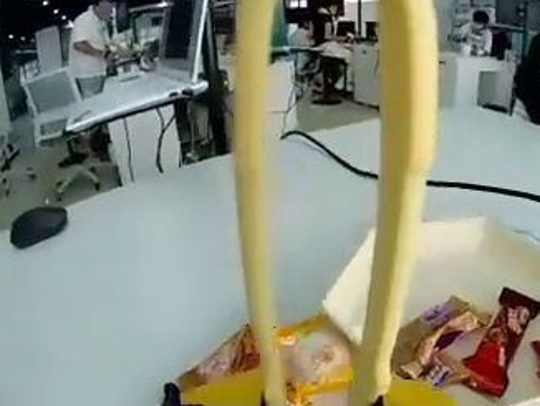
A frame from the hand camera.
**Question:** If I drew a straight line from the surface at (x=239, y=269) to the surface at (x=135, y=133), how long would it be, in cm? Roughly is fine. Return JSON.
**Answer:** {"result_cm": 183}

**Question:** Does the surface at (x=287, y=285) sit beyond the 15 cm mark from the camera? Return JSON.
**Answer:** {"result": true}

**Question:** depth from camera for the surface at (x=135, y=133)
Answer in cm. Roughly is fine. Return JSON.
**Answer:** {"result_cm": 191}

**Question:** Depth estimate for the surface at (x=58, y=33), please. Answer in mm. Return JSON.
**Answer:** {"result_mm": 4369}

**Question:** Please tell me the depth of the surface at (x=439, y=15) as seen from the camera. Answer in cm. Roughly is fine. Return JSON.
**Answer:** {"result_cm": 458}

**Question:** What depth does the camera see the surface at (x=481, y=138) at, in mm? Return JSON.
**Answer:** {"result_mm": 598}

